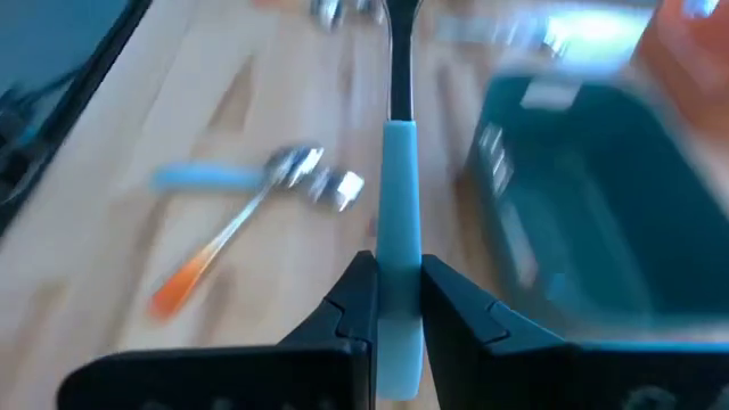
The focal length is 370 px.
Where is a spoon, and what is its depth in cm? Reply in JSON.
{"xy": [292, 163], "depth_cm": 30.1}
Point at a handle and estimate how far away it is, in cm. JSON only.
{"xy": [399, 251], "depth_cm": 9.8}
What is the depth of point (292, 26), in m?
0.414
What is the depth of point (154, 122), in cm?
31.3
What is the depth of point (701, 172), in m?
0.252
